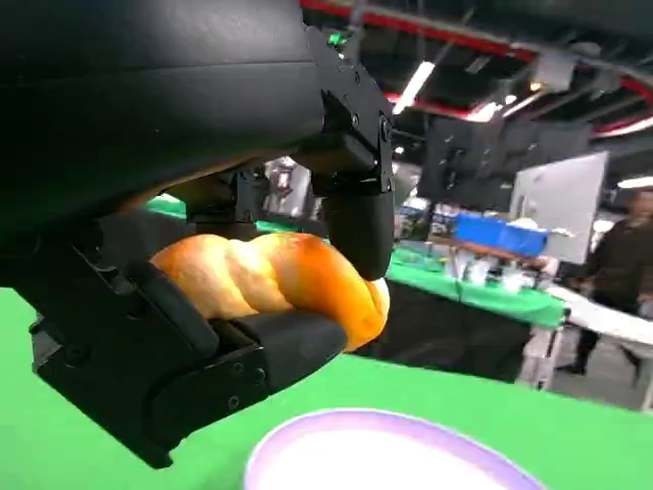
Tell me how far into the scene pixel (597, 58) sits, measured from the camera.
413.6 centimetres

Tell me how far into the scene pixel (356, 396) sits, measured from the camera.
42.8 centimetres

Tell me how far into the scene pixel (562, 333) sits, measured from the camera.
102.2 centimetres

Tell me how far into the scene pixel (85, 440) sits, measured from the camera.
25.5 centimetres

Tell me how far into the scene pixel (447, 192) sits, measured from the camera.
252.1 centimetres

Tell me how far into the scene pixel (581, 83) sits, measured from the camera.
458.7 centimetres

